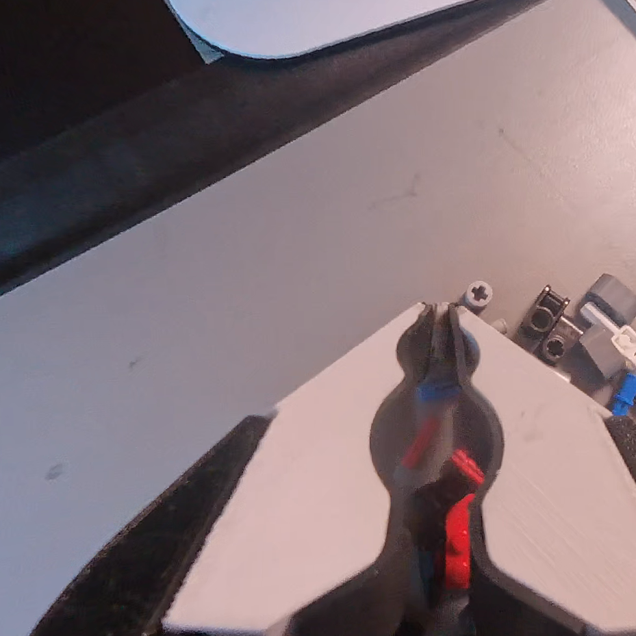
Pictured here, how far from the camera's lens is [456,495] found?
137mm

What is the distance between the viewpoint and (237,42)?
180 millimetres

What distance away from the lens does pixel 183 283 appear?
0.546 feet

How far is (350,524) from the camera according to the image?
75 millimetres

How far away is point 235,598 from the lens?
0.07 meters

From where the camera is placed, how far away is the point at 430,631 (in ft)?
0.43

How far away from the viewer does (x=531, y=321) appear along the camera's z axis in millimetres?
147

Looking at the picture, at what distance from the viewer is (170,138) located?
0.586 ft

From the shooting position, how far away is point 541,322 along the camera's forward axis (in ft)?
0.48
